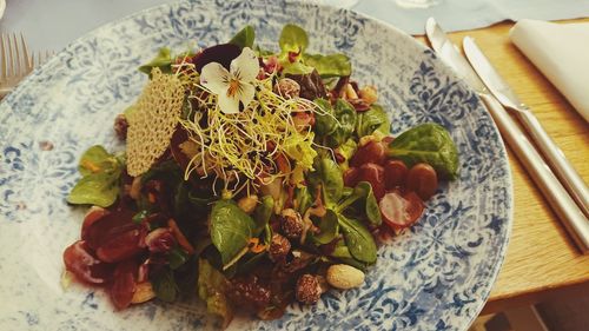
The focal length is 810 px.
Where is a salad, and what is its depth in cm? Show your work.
Pixel: (251, 180)
Endpoints: (67, 247), (449, 134)
Size in the image = √((449 − 67)² + (247 − 134)²) = 398 px
Physical size ≈ 18.7 cm
Depth = focal length × physical size ÷ size in the image = 810 × 18.7 ÷ 398 = 38.1 cm
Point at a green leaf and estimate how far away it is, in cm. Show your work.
Pixel: (427, 149)
Endpoints: (392, 140), (457, 158)
Size in the image = √((457 − 392)² + (158 − 140)²) = 67 px
Physical size ≈ 3.4 cm
Depth = focal length × physical size ÷ size in the image = 810 × 3.4 ÷ 67 = 41.1 cm
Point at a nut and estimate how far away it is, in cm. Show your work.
Pixel: (344, 277)
Endpoints: (326, 275), (363, 279)
Size in the image = √((363 − 326)² + (279 − 275)²) = 37 px
Physical size ≈ 1.7 cm
Depth = focal length × physical size ÷ size in the image = 810 × 1.7 ÷ 37 = 37.2 cm
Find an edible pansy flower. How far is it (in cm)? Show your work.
Pixel: (232, 81)
Endpoints: (218, 104), (253, 52)
Size in the image = √((253 − 218)² + (104 − 52)²) = 63 px
Physical size ≈ 2.8 cm
Depth = focal length × physical size ÷ size in the image = 810 × 2.8 ÷ 63 = 36.0 cm
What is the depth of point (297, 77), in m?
0.396
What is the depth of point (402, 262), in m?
0.380
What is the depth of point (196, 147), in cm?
37.2
